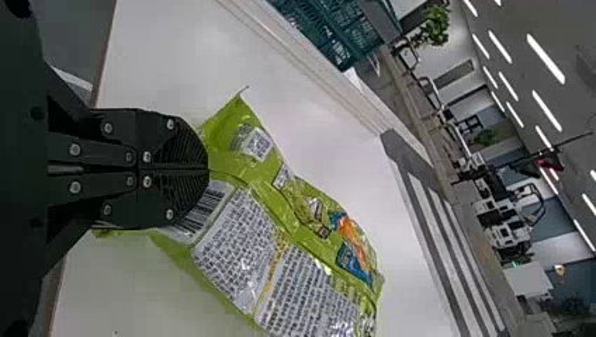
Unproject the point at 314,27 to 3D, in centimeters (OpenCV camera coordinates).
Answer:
(2.1, -25.8, 56.0)

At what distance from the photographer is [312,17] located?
21.47 inches

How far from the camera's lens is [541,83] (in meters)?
6.783

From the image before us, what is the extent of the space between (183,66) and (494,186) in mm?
10473

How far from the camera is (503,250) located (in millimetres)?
8380

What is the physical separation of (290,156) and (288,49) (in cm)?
20.8

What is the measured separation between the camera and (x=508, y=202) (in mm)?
8665

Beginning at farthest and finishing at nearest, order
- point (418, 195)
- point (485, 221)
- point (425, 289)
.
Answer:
point (485, 221)
point (418, 195)
point (425, 289)

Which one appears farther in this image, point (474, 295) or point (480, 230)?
point (480, 230)

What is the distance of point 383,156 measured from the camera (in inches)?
27.08

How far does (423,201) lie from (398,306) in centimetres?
415.5

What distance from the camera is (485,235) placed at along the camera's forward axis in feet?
24.054

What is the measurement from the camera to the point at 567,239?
11.471 meters

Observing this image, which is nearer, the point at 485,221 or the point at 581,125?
the point at 581,125

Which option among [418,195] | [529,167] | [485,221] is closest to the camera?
[418,195]

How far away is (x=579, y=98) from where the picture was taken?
17.528 ft

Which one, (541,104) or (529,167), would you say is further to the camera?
(541,104)

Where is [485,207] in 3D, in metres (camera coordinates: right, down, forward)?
(4.918, 1.078, 8.163)

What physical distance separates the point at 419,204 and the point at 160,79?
4093 mm

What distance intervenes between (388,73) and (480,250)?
4.436 m

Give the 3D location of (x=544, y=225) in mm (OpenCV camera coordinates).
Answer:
(9553, 2305, 11950)

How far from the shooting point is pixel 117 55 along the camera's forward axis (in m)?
0.240

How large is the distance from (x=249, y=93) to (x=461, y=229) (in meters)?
6.428
